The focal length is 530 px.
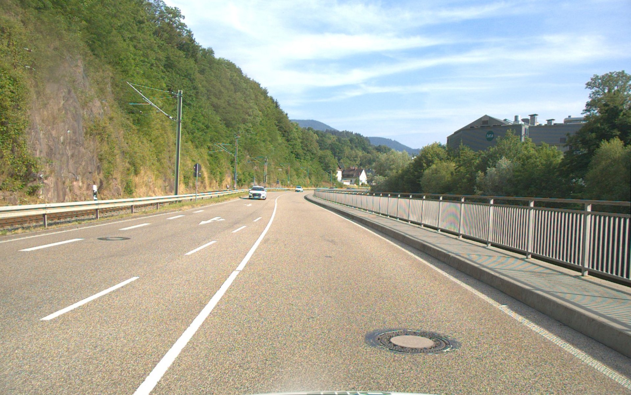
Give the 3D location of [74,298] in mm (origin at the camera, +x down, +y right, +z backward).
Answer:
(1265, -3144, -6783)

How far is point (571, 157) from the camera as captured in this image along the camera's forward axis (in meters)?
60.8

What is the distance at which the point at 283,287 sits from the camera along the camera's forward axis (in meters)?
7.85

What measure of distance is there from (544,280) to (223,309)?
14.9 ft

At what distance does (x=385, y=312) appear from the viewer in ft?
20.8

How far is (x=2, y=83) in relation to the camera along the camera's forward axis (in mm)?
26738

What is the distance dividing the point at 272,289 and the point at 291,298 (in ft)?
2.09

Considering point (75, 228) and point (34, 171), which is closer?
point (75, 228)

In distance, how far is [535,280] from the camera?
7.65m

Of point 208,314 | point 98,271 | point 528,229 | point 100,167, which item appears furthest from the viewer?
point 100,167

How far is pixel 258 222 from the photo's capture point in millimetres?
20532

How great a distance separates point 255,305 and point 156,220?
1492cm

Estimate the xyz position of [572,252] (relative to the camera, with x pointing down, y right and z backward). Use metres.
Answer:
(0.98, 4.41, -9.29)

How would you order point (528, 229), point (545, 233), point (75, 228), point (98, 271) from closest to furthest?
1. point (98, 271)
2. point (545, 233)
3. point (528, 229)
4. point (75, 228)

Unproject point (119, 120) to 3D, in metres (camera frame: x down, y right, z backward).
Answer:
(-6.52, -18.65, -49.10)

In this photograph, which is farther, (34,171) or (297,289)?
(34,171)

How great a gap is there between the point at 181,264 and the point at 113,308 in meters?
3.27

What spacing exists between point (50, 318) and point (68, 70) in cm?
3700

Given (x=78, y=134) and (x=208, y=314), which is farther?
(x=78, y=134)

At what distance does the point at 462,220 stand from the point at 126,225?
10945 mm

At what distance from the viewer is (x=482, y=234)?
13.7 meters

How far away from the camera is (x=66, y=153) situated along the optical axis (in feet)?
111

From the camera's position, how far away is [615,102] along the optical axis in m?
53.4
